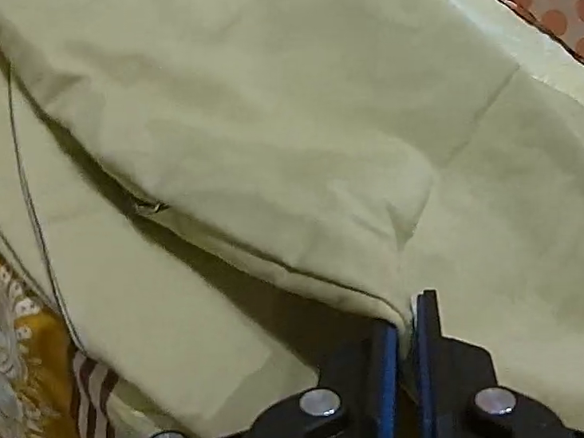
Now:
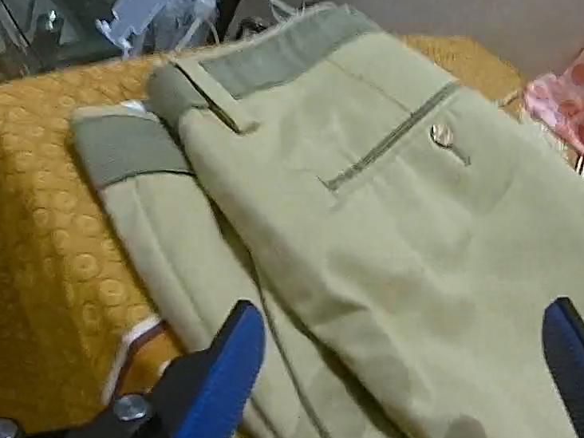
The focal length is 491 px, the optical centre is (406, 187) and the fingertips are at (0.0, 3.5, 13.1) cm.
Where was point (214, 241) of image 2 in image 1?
out of view
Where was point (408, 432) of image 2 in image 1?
[124, 183]
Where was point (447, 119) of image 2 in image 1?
out of view
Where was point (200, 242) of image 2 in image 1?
out of view
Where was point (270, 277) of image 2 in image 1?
[19, 76]
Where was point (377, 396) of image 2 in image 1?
[90, 160]
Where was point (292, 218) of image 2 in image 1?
[41, 22]
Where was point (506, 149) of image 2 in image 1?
out of view
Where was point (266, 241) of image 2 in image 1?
[14, 45]
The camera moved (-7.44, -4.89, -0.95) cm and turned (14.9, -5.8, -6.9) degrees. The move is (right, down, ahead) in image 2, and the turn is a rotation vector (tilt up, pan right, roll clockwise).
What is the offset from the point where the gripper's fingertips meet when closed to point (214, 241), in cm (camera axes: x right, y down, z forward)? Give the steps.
Same point in image 1: out of view, so can't triangulate
Depth by eye: about 15.9 cm
Right of the camera: about -6.6 cm
Down from the camera: about 1.9 cm
From the fingertips = (right, down, depth) - fingertips = (-6.6, 1.9, 15.9) - (0.0, 3.5, 13.1) = (-6.6, -1.6, 2.8) cm
Would the fingertips close on that exact spot? no
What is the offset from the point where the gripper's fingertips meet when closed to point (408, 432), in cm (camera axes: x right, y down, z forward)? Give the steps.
Same point in image 1: (124, 183)
Lens distortion: too large to triangulate
Depth by eye: about 13.7 cm
Right of the camera: about 0.0 cm
Down from the camera: about 7.5 cm
From the fingertips = (right, down, depth) - fingertips = (0.0, 7.5, 13.7) - (0.0, 3.5, 13.1) = (0.0, 4.0, 0.6) cm
Would the fingertips close on that exact spot? no
